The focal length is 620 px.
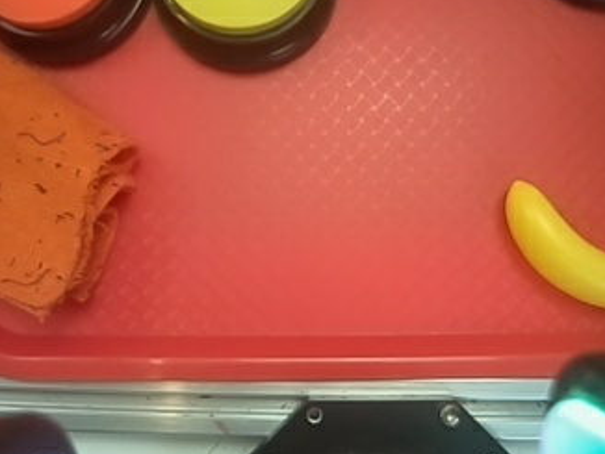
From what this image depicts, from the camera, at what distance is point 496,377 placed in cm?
29.8

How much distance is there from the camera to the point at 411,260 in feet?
1.02

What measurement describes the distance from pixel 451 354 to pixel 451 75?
0.472ft

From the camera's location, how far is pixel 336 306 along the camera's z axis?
31.0cm

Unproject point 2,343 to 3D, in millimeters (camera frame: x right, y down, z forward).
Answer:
(-147, 57, 298)

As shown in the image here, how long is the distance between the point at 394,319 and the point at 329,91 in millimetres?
122

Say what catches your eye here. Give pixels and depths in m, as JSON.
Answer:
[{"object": "banana", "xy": [591, 256], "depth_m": 0.294}]

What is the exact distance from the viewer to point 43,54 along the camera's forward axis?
310mm

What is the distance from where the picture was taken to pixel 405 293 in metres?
0.31

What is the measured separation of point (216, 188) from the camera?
313mm

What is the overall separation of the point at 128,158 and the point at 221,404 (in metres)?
0.13

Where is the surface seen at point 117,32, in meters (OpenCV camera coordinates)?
(-0.093, -0.098, 0.308)

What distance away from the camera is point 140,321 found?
0.31 meters

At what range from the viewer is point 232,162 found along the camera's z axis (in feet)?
1.03

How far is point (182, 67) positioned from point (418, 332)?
18.2cm
